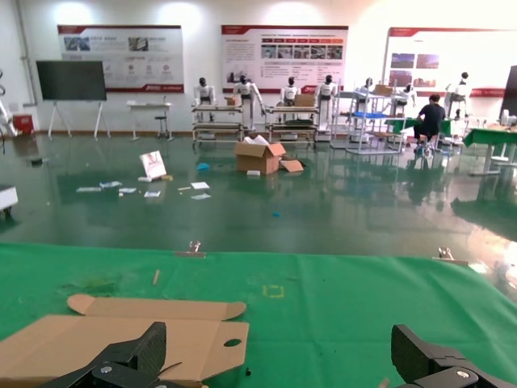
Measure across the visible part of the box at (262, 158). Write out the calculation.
Real size ≈ 56.7 cm
Endpoints: (237, 157), (279, 159)
Size in the image = √((279 - 237)² + (159 - 157)²) = 42 px
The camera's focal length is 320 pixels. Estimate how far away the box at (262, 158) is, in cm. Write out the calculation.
Distance = focal length × real size / size in the image = 320 × 56.7 / 42 = 432.0 cm
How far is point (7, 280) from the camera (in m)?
0.61
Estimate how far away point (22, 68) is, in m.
4.75
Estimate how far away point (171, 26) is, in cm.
486.4
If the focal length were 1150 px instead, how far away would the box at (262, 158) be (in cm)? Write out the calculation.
Distance = focal length × real size / size in the image = 1150 × 56.7 / 42 = 1552.5 cm
